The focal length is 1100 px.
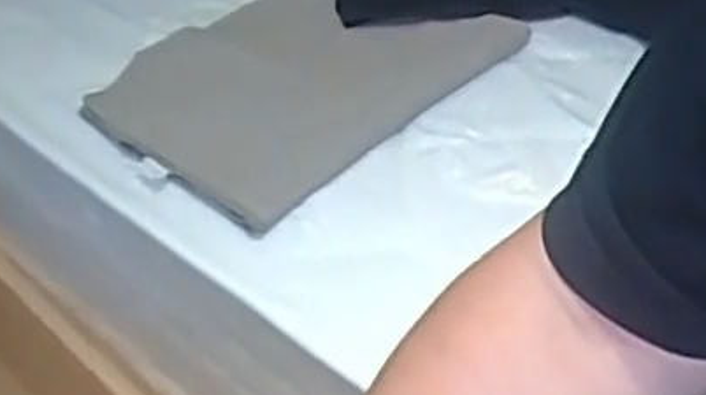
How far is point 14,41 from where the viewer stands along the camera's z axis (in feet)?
3.10

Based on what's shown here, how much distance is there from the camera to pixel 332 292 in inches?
27.71

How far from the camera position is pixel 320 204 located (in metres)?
0.77

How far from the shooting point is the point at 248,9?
952 millimetres

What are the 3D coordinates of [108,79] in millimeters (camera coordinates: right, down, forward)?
(-202, -97, 904)

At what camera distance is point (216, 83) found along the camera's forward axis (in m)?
0.87

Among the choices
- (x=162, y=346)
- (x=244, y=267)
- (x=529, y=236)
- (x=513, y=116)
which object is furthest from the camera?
(x=162, y=346)

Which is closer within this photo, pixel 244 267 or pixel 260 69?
pixel 244 267

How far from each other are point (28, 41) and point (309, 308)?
0.41 metres

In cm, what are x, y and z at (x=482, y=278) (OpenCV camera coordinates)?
(4.8, 3.0, 40.9)

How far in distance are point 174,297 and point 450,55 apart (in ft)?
0.94

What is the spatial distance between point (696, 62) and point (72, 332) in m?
0.81

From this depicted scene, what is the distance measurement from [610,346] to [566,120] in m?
0.42

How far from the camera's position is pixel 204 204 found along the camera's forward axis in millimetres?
780

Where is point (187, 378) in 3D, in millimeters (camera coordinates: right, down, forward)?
(-132, 144, 876)

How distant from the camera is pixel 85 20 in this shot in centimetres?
96.5

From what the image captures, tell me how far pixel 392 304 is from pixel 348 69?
0.24 m

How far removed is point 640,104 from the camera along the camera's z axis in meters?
0.35

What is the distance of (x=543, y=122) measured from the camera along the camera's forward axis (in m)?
0.79

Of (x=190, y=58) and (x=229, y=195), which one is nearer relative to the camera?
(x=229, y=195)

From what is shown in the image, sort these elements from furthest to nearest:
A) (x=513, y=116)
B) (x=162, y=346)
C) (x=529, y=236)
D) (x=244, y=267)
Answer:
(x=162, y=346)
(x=513, y=116)
(x=244, y=267)
(x=529, y=236)

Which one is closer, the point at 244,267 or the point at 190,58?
the point at 244,267

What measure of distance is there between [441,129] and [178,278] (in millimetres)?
223
